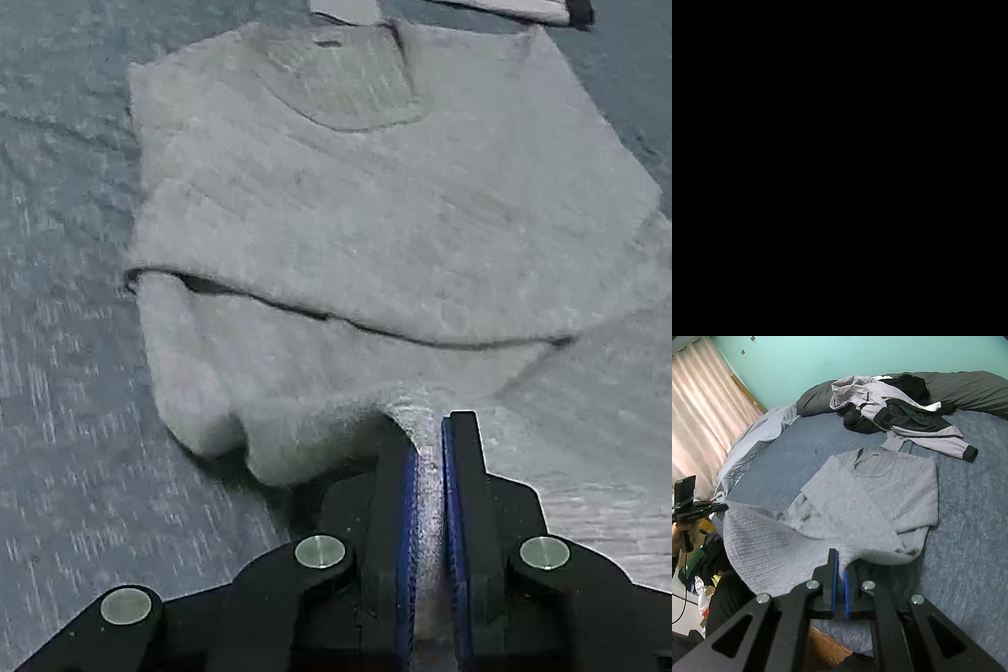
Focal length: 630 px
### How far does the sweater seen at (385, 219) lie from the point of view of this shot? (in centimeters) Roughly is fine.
44 cm

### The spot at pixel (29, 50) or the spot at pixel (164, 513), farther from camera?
the spot at pixel (29, 50)

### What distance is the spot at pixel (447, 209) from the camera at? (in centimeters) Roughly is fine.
45 cm

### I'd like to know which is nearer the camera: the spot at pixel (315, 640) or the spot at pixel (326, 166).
the spot at pixel (315, 640)

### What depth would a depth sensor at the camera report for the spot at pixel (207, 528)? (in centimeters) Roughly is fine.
32 cm

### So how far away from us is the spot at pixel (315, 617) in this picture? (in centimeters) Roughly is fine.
8 cm

